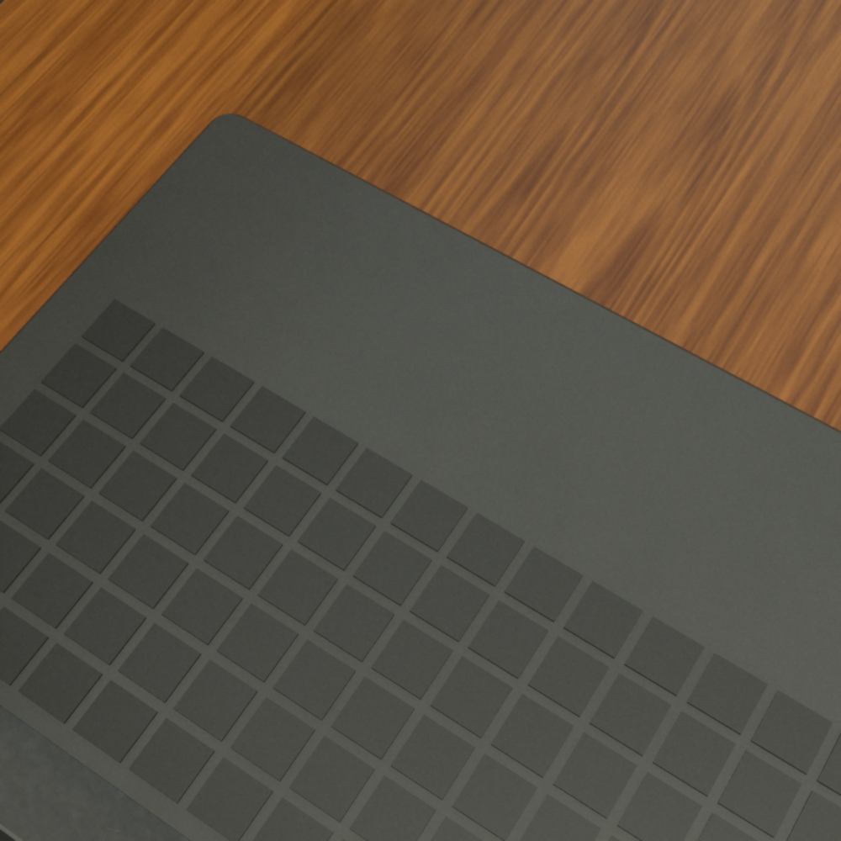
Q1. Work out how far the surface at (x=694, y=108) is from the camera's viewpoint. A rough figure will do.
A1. 456 millimetres

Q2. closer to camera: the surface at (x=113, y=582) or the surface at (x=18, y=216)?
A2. The surface at (x=113, y=582)

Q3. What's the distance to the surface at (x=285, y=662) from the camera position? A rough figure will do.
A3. 354 millimetres

